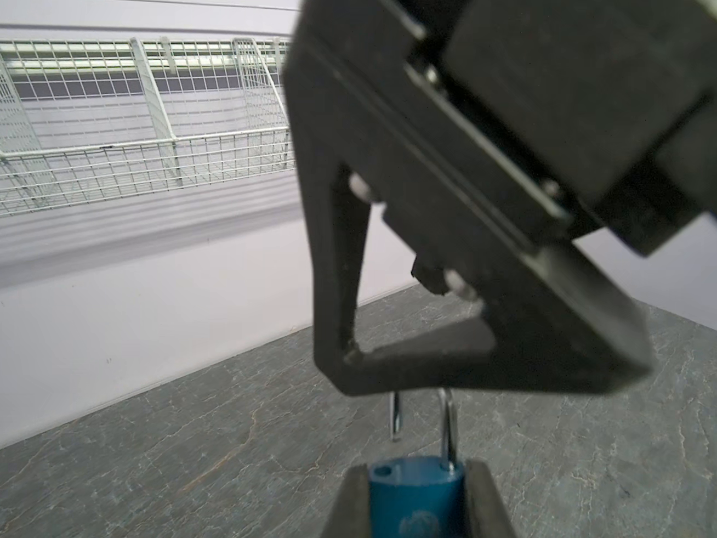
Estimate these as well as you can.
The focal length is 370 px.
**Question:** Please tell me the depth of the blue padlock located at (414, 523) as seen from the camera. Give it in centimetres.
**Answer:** 7.9 centimetres

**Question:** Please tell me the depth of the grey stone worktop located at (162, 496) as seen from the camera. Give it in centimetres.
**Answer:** 39.9 centimetres

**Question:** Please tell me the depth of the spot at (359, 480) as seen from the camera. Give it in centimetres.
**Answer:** 8.4 centimetres

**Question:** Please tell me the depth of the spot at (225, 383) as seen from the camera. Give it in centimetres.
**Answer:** 54.1 centimetres

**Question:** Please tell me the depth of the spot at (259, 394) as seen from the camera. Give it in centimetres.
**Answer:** 50.9 centimetres

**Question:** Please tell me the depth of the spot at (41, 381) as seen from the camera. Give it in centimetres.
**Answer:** 52.5 centimetres

